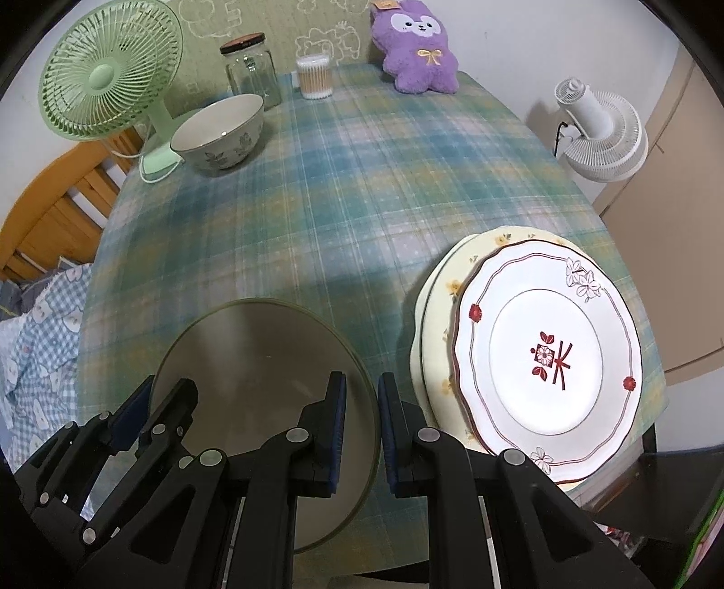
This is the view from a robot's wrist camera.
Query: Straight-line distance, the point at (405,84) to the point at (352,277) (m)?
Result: 0.365
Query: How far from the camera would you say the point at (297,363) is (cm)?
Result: 14.6
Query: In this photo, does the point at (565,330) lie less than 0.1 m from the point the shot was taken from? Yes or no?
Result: No.
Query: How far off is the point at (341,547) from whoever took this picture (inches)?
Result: 6.0
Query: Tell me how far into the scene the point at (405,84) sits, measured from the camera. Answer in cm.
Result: 33.9
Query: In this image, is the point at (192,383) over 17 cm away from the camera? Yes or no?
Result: No.
